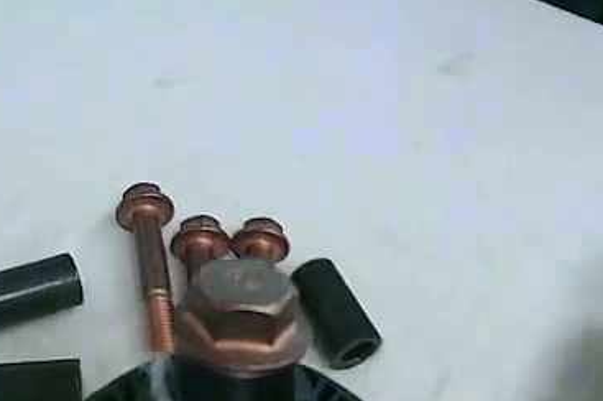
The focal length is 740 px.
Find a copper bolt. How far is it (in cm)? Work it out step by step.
Pixel: (263, 242)
Edges: (235, 233), (288, 245)
Apparent span = √((288 − 235)² + (245 − 233)²) = 54 px
Real span ≈ 2.0 cm
Distance from the camera = focal length × real span / apparent span = 740 × 2.0 / 54 = 27.4 cm
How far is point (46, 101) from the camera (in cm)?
30.4
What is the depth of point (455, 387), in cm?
24.0
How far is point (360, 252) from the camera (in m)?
0.27
